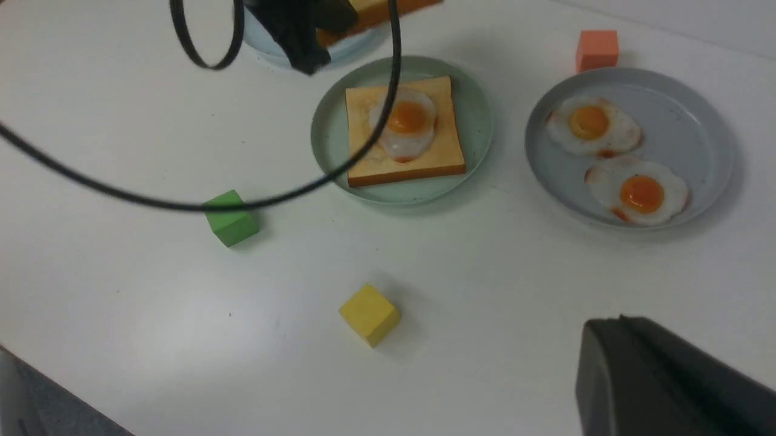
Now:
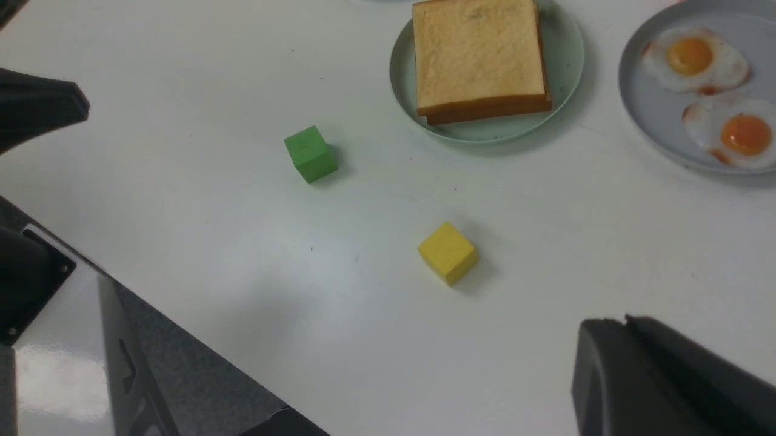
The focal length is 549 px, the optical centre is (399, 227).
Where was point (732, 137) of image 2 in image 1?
[630, 196]
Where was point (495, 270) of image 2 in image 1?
[416, 328]
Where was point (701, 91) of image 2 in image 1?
[600, 154]
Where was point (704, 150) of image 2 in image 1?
[605, 208]
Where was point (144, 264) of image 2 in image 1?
[48, 338]
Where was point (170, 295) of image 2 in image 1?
[75, 371]
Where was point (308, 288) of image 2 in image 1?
[227, 356]
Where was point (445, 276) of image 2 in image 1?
[366, 337]
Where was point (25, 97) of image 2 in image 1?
moved
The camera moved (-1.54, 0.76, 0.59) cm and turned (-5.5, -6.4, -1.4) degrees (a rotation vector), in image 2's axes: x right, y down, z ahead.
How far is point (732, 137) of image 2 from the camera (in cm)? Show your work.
Match in image 1: (630, 196)
Lens distortion: small
Corrected for the turn = (630, 196) rotated by (5.5, 6.4, 1.4) degrees = (710, 146)
Disparity in x = 710 - 732 = -22 px
Pixels from centre = 710 - 399 = 311 px
Depth = (focal length · move right - pixels from centre · move ahead) / disparity = (549 · (-1.54) - 311 · 0.59) / (-22) = (-845.46 - 183.49) / (-22) = -1028.95 / (-22) = 46.8 cm
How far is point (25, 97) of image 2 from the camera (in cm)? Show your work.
Match in image 1: it moved, so can't triangulate
Depth ≈ 32.2 cm
